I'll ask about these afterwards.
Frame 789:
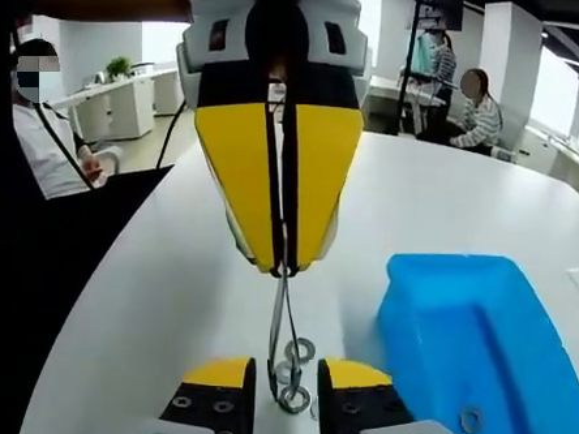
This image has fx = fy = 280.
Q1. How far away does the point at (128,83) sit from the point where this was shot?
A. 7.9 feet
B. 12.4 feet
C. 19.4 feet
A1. A

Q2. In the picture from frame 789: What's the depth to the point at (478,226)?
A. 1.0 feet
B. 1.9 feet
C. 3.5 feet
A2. A

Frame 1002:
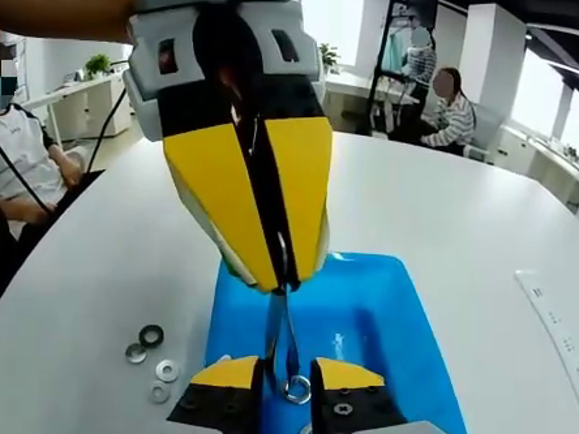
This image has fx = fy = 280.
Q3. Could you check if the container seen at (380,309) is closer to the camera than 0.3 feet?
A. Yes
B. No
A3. B

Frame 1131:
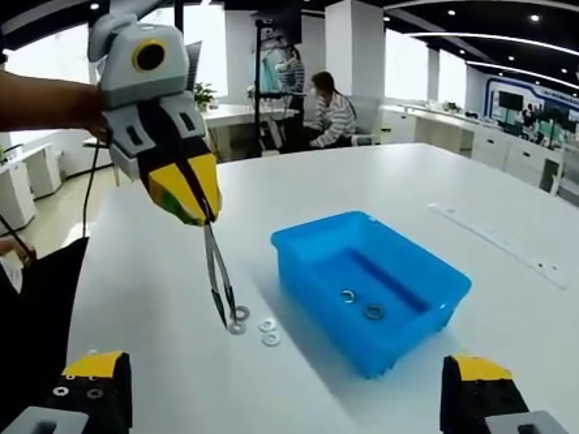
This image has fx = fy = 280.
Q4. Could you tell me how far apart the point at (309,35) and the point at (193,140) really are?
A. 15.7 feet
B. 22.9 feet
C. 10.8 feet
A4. A

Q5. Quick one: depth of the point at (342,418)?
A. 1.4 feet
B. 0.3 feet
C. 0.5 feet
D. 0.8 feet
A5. C

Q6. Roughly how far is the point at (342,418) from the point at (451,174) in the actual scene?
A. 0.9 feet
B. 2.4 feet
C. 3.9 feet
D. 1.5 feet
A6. B

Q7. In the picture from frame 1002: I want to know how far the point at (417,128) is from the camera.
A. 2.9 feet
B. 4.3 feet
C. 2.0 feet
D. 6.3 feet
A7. D

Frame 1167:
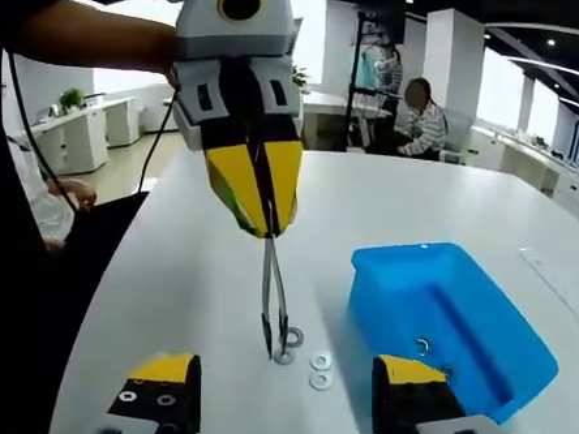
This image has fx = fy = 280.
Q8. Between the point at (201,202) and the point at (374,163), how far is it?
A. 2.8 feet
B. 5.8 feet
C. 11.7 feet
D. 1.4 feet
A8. D

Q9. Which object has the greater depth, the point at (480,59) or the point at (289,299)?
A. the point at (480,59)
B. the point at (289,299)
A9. A

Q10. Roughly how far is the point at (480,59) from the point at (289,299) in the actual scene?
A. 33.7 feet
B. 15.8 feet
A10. B

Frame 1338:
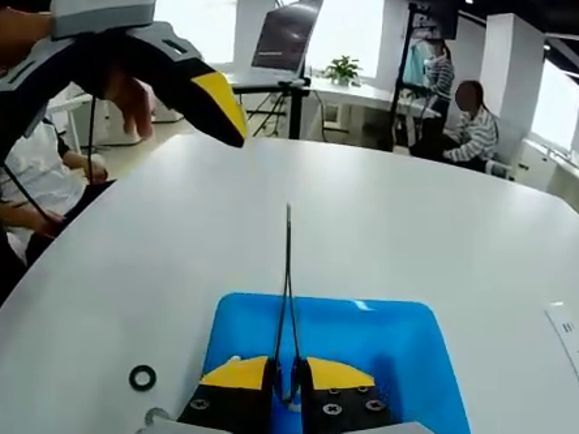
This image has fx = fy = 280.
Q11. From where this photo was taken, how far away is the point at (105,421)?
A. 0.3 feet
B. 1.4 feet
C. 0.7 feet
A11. A

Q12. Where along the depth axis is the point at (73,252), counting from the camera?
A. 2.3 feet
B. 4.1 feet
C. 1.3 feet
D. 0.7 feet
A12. D

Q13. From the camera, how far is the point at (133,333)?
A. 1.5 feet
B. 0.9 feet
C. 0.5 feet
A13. C

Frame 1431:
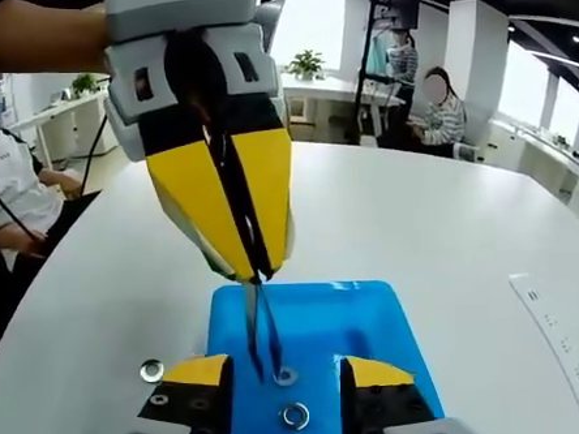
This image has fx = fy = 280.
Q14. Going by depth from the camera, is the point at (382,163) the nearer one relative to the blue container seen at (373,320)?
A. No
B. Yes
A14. A

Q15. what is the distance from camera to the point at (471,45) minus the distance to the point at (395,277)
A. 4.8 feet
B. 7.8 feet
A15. B

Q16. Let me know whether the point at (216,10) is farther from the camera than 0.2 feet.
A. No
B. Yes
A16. B

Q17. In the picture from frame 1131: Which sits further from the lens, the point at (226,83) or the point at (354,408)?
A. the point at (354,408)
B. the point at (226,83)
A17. B

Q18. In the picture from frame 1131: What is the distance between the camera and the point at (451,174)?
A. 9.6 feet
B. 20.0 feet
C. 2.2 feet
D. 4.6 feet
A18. C

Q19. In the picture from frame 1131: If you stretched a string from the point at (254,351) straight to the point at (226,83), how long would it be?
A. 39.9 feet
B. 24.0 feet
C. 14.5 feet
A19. C

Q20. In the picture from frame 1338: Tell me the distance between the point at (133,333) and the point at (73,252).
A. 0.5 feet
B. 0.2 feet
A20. A

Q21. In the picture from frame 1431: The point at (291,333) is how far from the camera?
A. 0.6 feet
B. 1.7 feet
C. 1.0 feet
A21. A

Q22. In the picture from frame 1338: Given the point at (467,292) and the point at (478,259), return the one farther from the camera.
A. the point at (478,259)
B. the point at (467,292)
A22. A

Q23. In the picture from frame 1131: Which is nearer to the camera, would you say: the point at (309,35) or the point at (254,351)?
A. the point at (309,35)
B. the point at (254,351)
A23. B

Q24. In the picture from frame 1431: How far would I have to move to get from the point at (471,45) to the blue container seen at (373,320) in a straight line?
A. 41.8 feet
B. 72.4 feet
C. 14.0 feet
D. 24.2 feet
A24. C

